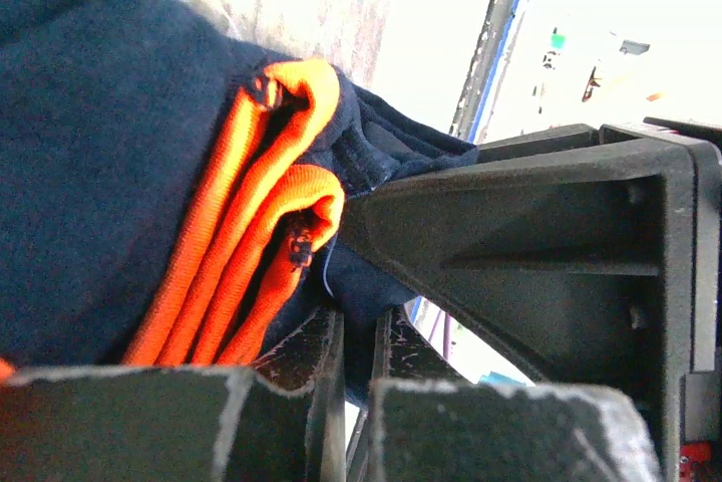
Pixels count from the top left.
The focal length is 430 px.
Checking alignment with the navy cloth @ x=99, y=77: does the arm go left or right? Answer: left
